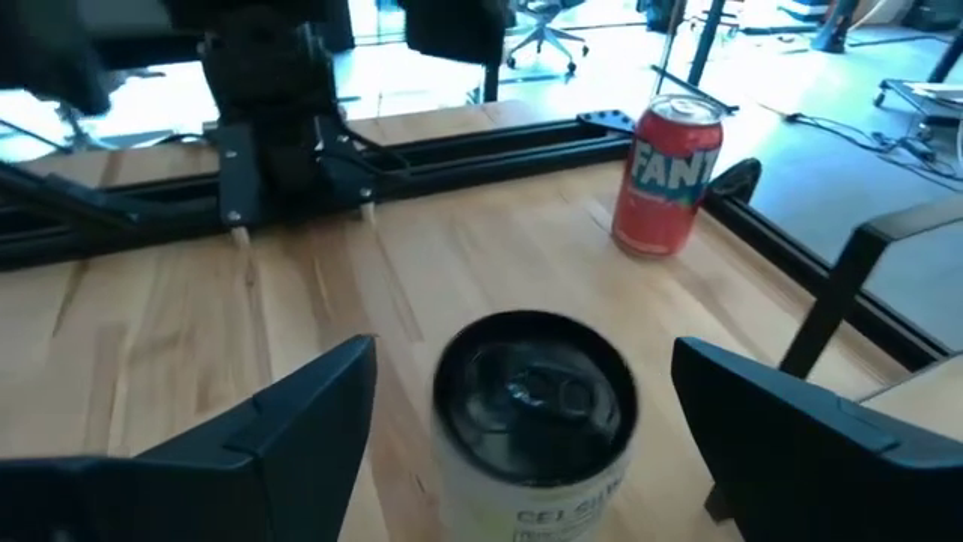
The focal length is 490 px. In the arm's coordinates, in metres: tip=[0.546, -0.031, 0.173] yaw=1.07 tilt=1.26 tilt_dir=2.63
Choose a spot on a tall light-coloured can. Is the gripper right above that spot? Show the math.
Tall light-coloured can: at (519, 461)
Going straight down, the gripper lands at: (529, 412)
Offset right in the picture: about -0.003 m
Offset up in the picture: about -0.012 m
Picture right, in the arm's axes = (cos(yaw), sin(yaw)) = (cos(1.07), sin(1.07)) = (0.480, 0.877)
Picture up, in the arm's axes = (-sin(yaw), cos(yaw)) = (-0.877, 0.480)
Move = offset right * picture right + offset up * picture up = -0.003 * (0.480, 0.877) + (-0.012) * (-0.877, 0.480) = (0.009, -0.008) m
Goal = tip + move = (0.546, -0.031) + (0.009, -0.008) = (0.555, -0.039) m
Distance to move = sqrt(0.009^2 + (-0.008)^2) = 0.012 m
Lined up (within 0.02 m)? 0.012 < 0.02, so yes
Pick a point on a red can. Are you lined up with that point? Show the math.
Red can: at (677, 143)
Going straight down, the gripper lands at: (529, 412)
Offset right in the picture: about 0.123 m
Offset up in the picture: about 0.253 m
Picture right, in the arm's axes = (cos(yaw), sin(yaw)) = (cos(1.07), sin(1.07)) = (0.480, 0.877)
Picture up, in the arm's axes = (-sin(yaw), cos(yaw)) = (-0.877, 0.480)
Move = offset right * picture right + offset up * picture up = 0.123 * (0.480, 0.877) + 0.253 * (-0.877, 0.480) = (-0.163, 0.229) m
Goal = tip + move = (0.546, -0.031) + (-0.163, 0.229) = (0.383, 0.198) m
Distance to move = sqrt((-0.163)^2 + 0.229^2) = 0.281 m
Lined up (within 0.02 m)? 0.281 >= 0.02, so no
